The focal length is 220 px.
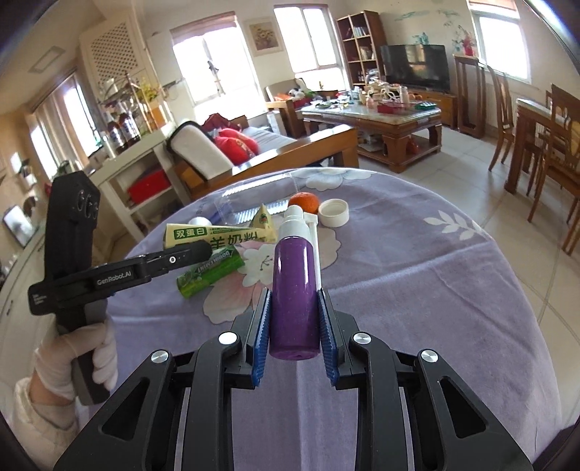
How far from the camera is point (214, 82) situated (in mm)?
2583

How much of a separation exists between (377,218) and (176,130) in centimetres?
96.4

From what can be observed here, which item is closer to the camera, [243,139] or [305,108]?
[243,139]

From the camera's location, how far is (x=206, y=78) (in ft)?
8.169

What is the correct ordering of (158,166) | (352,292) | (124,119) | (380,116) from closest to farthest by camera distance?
(352,292), (124,119), (158,166), (380,116)

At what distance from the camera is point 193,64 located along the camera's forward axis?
225.4 cm

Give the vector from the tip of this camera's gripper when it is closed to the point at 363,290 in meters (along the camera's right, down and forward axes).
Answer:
(0.064, 0.006, 0.065)

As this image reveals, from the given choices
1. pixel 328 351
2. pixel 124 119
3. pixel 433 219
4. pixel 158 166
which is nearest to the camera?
pixel 328 351

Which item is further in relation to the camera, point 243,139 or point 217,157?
point 243,139

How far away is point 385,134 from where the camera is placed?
1.514 meters

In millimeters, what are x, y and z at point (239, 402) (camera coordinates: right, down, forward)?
(-41, 125, 142)

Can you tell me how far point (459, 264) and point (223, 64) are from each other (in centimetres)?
375.1

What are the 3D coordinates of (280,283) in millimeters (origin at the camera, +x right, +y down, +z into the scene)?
(-6, 22, 122)

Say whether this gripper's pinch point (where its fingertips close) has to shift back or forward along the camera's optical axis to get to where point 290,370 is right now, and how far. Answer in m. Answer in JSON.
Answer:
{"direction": "forward", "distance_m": 0.027}

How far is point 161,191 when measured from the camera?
1.030 metres

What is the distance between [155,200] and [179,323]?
140.0cm

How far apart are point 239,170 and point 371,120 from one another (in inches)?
49.77

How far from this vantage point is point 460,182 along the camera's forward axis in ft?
4.524

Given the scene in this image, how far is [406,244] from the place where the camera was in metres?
0.215

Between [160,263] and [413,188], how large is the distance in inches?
12.28

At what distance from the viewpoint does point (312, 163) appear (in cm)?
103.8

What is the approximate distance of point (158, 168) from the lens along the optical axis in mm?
1025

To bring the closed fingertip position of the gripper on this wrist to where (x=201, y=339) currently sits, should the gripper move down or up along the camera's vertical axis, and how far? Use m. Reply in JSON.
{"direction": "down", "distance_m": 0.058}

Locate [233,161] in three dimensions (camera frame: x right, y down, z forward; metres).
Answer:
(-0.298, -0.423, 1.075)

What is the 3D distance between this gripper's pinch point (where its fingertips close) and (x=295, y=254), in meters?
0.031

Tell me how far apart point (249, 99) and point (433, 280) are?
3.738 m

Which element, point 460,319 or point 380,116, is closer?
point 460,319
